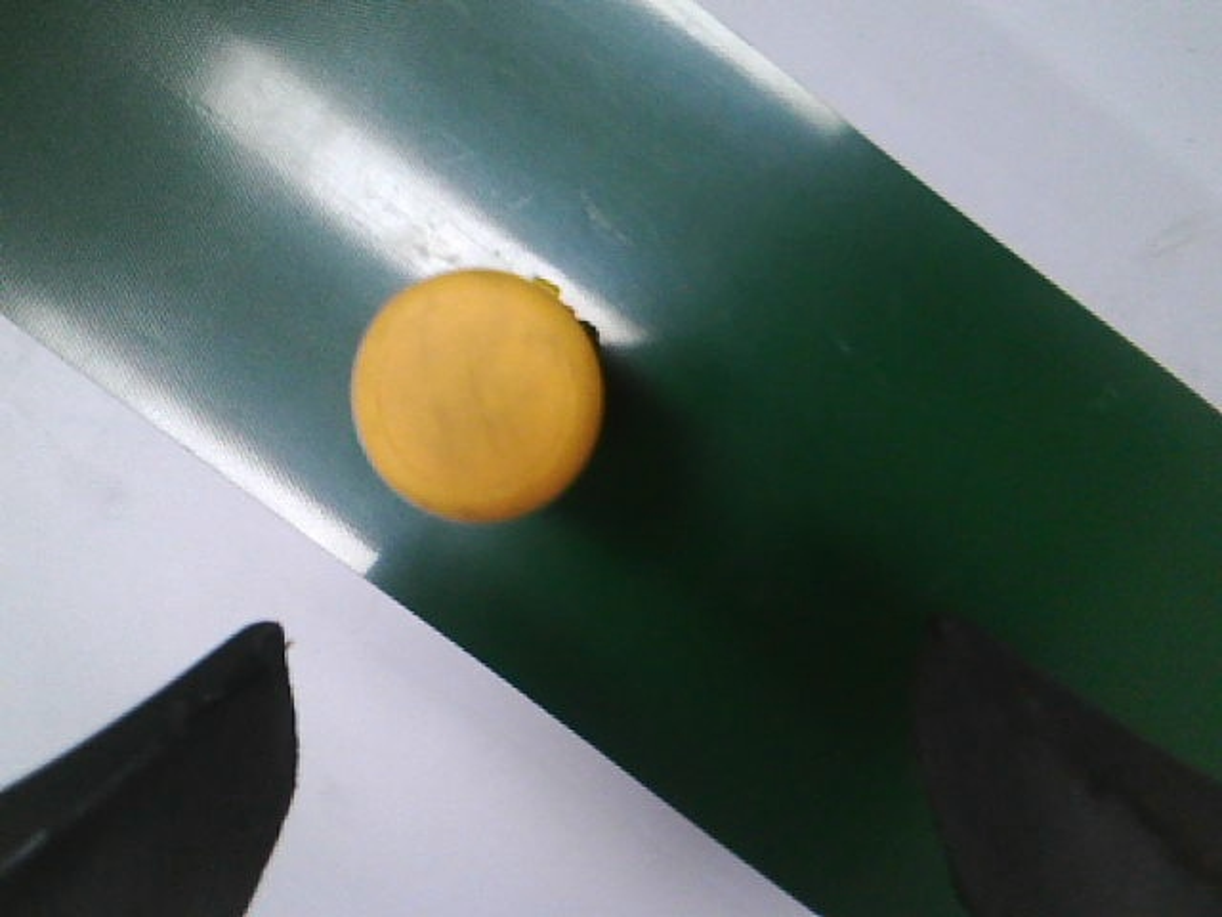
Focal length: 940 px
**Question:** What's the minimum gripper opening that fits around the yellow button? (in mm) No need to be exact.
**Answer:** Looks like 37mm.

